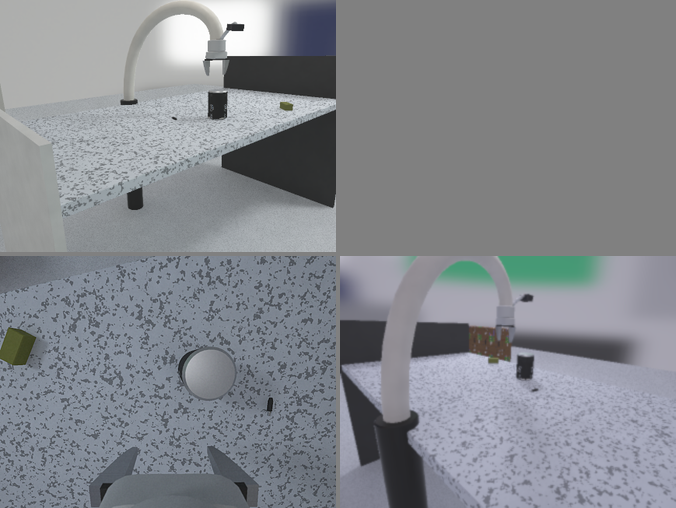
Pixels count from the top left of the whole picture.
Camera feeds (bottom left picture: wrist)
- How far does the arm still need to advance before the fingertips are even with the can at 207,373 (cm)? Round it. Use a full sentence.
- The forward distance from the fingertips along the tool axis to the can at 207,373 is 5 cm.
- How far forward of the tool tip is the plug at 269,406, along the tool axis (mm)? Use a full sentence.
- The remaining forward travel before the fingers are even with the plug at 269,406 is 151 mm.
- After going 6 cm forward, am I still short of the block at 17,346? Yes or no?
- Yes.
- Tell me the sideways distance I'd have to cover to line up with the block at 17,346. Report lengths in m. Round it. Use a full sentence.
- The lateral offset of the block at 17,346 from the gripper fingertips is 0.28 m left.
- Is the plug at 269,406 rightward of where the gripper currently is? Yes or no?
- Yes.
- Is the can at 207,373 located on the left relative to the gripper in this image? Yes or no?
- No.
